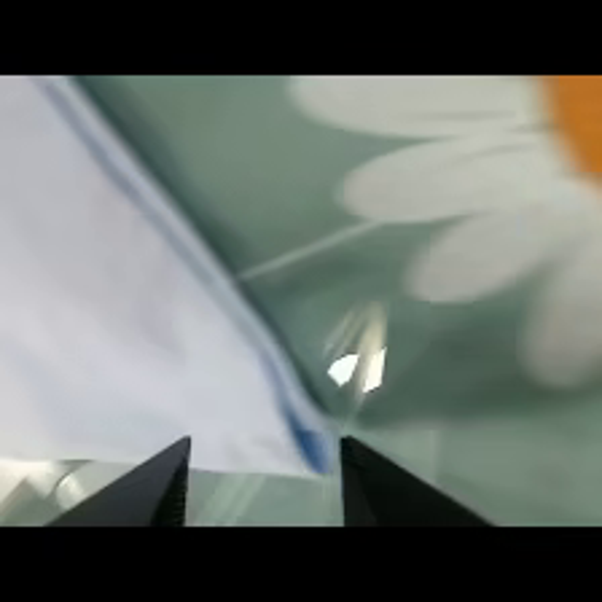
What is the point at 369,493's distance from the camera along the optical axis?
0.535 ft

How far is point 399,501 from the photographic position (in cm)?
14.6

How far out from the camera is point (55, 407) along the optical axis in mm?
300

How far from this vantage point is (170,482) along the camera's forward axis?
16.0cm

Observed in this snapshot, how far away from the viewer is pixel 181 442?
18.8 cm

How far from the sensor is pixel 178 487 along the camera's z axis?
172mm

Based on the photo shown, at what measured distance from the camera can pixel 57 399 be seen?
0.293m

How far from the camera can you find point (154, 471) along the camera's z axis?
6.38 inches
